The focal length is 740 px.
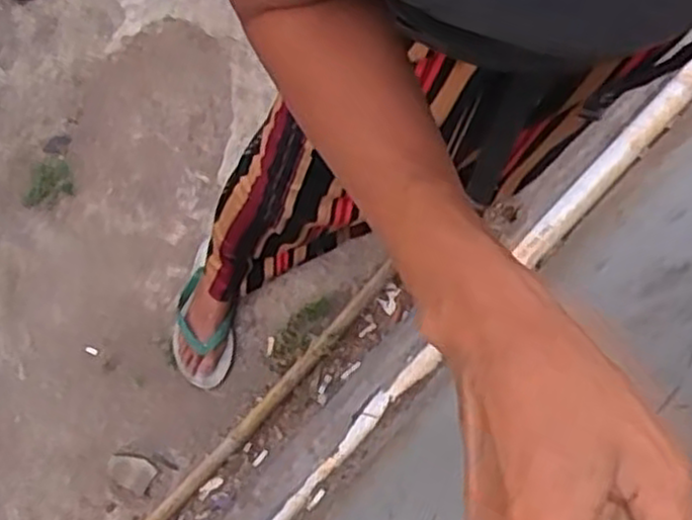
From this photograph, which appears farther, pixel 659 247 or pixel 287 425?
pixel 287 425

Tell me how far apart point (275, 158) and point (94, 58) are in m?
0.697

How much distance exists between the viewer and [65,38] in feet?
4.342

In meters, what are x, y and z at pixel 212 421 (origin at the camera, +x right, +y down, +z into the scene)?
(-0.224, 0.263, 1.259)

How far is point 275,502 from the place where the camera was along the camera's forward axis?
1.197m

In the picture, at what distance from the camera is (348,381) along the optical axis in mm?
1248

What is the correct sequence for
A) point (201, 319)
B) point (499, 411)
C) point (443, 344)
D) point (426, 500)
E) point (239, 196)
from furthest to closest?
1. point (201, 319)
2. point (239, 196)
3. point (426, 500)
4. point (443, 344)
5. point (499, 411)

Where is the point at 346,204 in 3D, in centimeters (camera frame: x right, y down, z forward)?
(-0.2, -6.7, 87.5)

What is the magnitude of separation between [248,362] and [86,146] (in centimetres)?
48.9

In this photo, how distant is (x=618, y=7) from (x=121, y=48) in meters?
1.164

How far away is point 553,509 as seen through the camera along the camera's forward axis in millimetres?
244

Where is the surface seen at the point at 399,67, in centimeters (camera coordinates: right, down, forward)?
(2.4, -9.0, 34.2)

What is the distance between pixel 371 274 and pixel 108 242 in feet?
1.528

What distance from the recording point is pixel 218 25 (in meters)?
1.344

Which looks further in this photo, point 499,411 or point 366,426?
point 366,426

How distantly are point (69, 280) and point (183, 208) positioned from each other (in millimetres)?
237

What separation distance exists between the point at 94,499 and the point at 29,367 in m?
0.244

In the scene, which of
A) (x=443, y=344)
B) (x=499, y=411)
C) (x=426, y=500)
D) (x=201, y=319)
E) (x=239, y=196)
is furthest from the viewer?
(x=201, y=319)

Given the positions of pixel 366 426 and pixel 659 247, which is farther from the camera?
pixel 366 426

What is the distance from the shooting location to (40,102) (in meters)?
1.324

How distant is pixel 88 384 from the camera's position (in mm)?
1266

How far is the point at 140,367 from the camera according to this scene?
127.7 cm

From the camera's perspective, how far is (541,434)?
0.835ft
